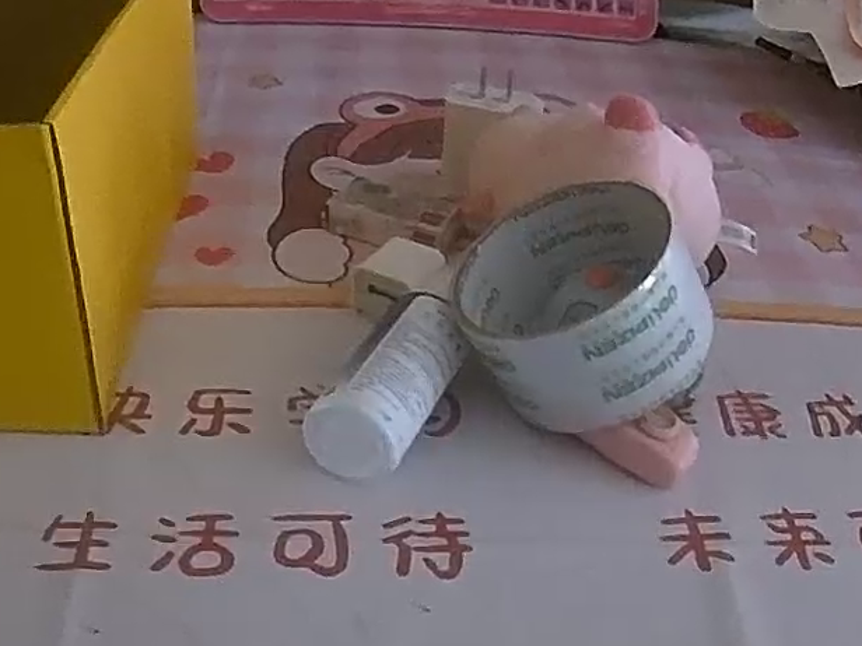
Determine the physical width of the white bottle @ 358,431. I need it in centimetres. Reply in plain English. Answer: To grasp the white bottle @ 358,431, the gripper must open about 2.9 centimetres.
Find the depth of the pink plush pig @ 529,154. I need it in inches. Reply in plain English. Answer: The distance from the camera to the pink plush pig @ 529,154 is 16.1 inches.
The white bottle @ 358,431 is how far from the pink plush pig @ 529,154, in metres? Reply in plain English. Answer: The segment joining the pink plush pig @ 529,154 and the white bottle @ 358,431 has a length of 0.158 metres.
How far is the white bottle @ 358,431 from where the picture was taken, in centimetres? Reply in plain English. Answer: The distance between the lens and the white bottle @ 358,431 is 32.9 centimetres.
